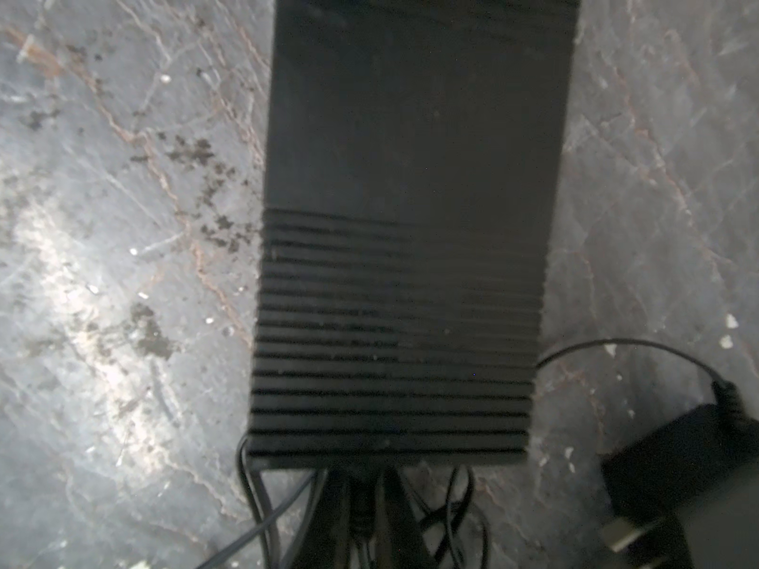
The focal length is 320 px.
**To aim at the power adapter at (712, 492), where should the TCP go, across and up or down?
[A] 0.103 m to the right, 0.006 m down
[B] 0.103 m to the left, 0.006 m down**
A

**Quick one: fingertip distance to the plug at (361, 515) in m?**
0.015 m

